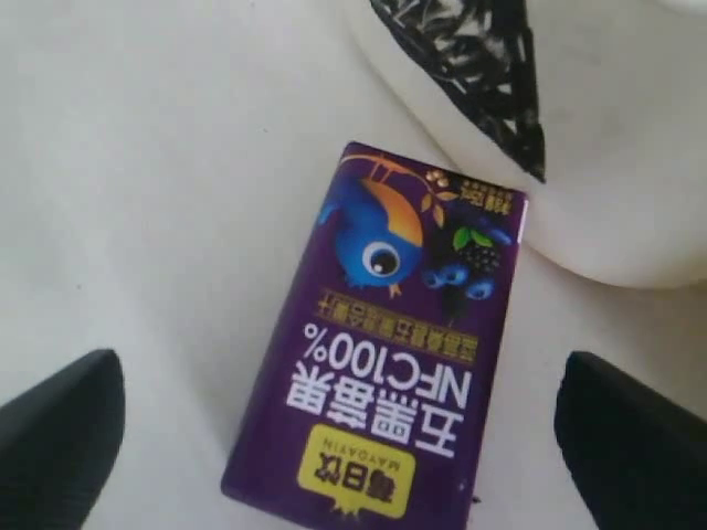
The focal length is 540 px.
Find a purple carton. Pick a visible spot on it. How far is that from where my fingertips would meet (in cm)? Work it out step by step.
Where the fingertips would meet: at (348, 386), depth: about 12.0 cm
Purple carton: at (387, 342), depth: about 11.8 cm
Ahead = object depth - fingertip depth = 11.8 - 12.0 = -0.2 cm
Right of the fingertips: about 0.8 cm
Down from the fingertips: about -1.0 cm
Distance = sqrt(ahead^2 + right^2 + down^2) = sqrt((-0.2)^2 + 0.8^2 + (-1.0)^2) = 1.3 cm
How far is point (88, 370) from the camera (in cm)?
10.2
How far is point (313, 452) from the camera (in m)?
0.11
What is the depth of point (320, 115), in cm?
17.7
